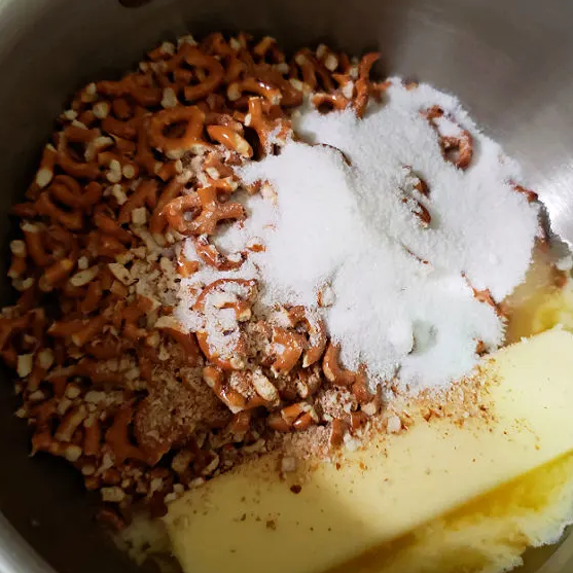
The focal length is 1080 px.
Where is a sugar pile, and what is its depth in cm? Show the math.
Location: (387, 237)
Opposite edges: (279, 153), (501, 323)
Span in the image = sqrt((501 - 279)**2 + (323 - 153)**2) = 280 px
Physical span ~ 7.8 cm
Distance from the camera = focal length * physical span / span in the image = 1080 * 7.8 / 280 = 30.1 cm
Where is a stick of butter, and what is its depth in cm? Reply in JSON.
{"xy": [385, 478], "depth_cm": 27.9}
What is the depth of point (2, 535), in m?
0.233
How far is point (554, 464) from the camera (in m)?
0.293
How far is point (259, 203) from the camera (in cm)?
29.7
